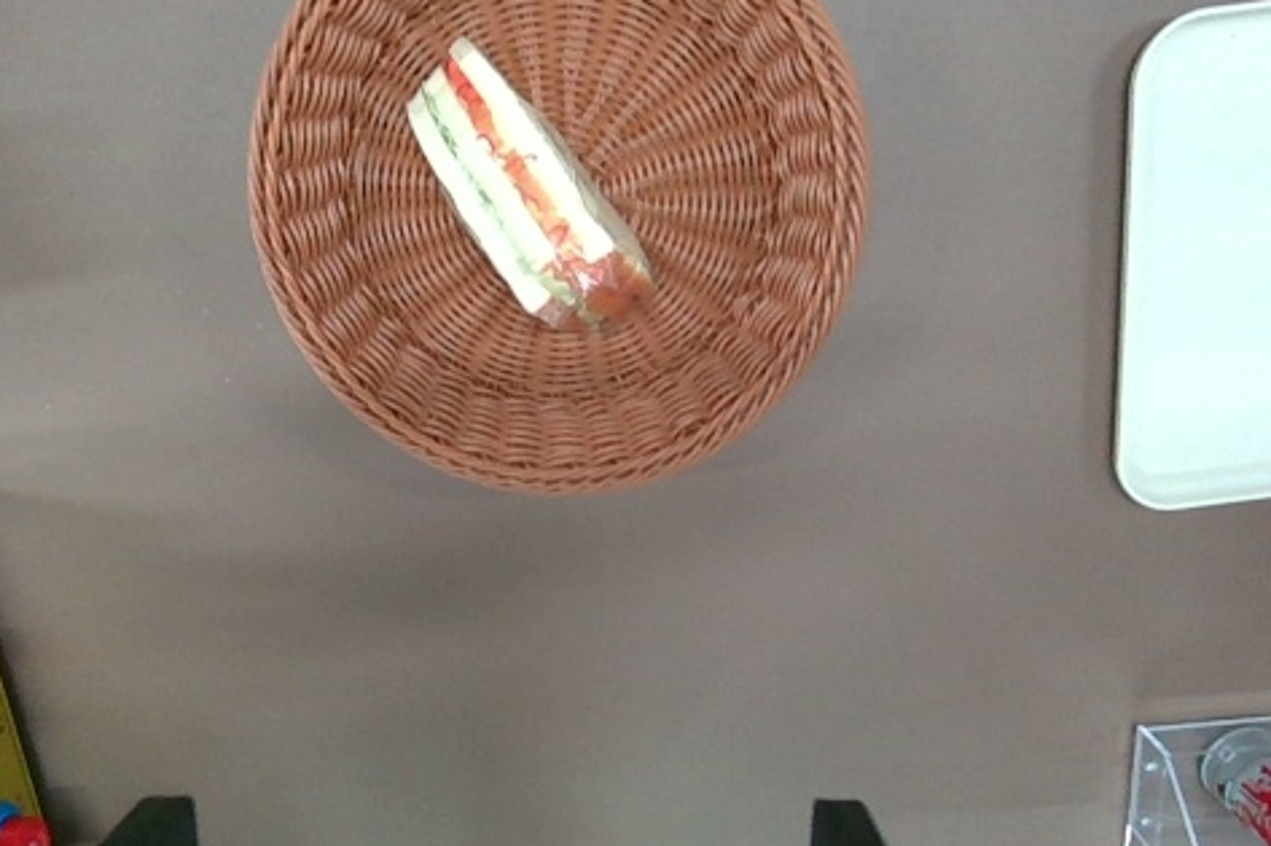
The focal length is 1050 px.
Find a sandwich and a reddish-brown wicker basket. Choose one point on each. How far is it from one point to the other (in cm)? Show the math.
Sandwich: at (557, 240), depth ≈ 43.2 cm
Reddish-brown wicker basket: at (651, 22), depth ≈ 50.4 cm
Difference across the image ≈ 13.0 cm
Depth difference = 50.4 − 43.2 = 7.2 cm
Distance = √(difference across the image² + depth difference²) = √(13.0² + 7.2²) = 14.9 cm
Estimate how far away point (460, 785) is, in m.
0.666
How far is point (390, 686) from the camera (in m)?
0.642
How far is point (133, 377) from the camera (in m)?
0.577
